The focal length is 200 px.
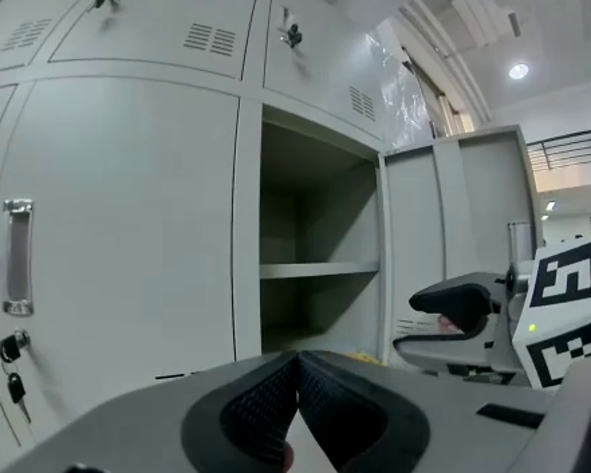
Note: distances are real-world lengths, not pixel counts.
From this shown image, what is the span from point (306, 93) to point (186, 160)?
21.3 cm

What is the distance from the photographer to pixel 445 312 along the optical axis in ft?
0.601

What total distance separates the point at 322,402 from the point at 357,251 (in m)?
0.423

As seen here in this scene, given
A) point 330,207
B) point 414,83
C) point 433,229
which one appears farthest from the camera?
point 414,83

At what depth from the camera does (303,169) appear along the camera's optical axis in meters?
0.471

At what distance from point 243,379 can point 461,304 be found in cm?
22.1

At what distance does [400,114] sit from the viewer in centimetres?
55.1

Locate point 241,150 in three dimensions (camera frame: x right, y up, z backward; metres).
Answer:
(-0.061, 0.099, -0.221)

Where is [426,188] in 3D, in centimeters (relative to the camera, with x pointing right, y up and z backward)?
(22.6, 8.7, -31.4)

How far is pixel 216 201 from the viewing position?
0.201 metres

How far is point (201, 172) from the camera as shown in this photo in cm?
19.6

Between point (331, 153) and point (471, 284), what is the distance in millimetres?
323

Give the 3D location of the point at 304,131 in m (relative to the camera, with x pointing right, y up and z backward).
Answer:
(0.014, 0.160, -0.293)

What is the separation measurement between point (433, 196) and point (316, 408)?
13.89 inches

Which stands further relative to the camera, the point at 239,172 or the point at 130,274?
the point at 239,172

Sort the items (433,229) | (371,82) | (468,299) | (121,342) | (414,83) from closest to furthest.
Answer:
1. (121,342)
2. (468,299)
3. (433,229)
4. (371,82)
5. (414,83)

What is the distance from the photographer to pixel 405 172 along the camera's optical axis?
0.342 meters

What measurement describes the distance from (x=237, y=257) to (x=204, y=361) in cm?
11.6

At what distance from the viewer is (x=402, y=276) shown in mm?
332

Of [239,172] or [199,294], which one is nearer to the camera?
[199,294]

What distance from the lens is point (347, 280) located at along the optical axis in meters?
0.489

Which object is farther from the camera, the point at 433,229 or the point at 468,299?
the point at 433,229

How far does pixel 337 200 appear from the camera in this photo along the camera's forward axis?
0.544m
